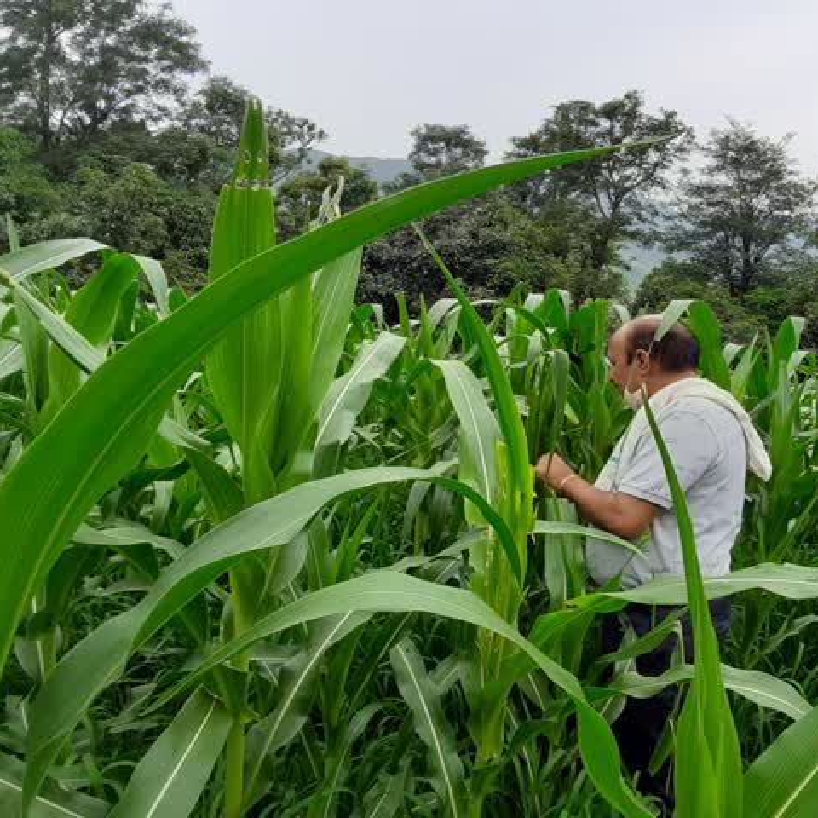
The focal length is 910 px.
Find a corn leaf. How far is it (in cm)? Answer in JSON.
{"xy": [179, 590], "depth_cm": 107.6}
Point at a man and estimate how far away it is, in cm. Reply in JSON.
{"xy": [648, 503], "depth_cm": 249.1}
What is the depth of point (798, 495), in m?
2.793
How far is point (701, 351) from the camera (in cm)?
291.9
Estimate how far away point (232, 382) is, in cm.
130.7
